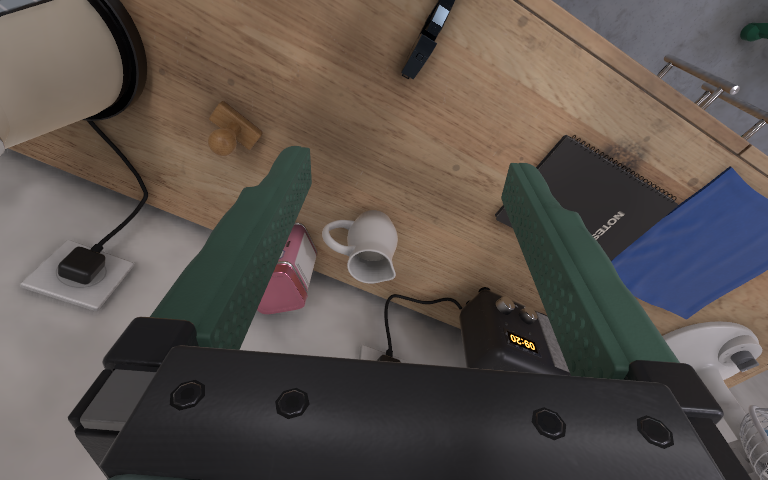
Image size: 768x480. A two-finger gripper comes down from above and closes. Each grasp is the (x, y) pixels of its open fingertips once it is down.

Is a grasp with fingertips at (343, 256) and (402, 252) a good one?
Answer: Yes

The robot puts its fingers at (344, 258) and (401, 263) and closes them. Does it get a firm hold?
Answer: Yes

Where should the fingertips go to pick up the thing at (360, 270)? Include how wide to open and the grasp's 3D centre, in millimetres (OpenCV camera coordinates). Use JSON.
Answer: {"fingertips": [[342, 259], [400, 243]], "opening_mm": 89, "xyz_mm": [-19, 17, 561]}

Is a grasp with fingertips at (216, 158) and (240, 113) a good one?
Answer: Yes

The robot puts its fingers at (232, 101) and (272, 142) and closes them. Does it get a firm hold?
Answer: No

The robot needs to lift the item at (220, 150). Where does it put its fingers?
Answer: [[206, 117], [247, 153]]

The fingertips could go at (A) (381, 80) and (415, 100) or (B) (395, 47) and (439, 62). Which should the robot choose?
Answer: B

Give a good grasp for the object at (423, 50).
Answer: [[402, 45], [432, 63]]

